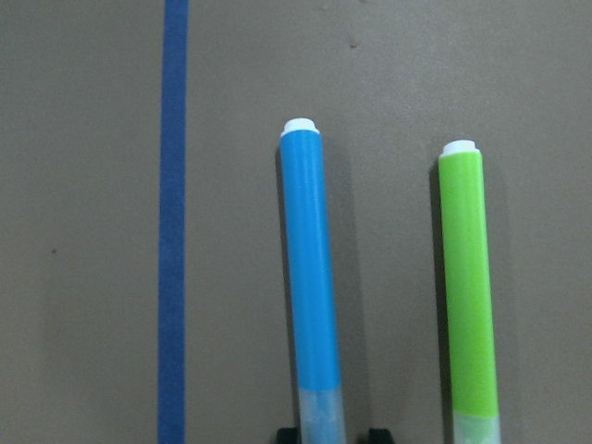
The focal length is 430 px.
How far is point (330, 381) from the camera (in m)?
0.15
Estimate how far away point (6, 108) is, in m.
0.17
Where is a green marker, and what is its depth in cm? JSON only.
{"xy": [475, 409], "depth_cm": 14.5}
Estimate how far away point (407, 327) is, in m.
0.16
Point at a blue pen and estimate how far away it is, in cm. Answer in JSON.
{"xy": [309, 256], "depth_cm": 15.2}
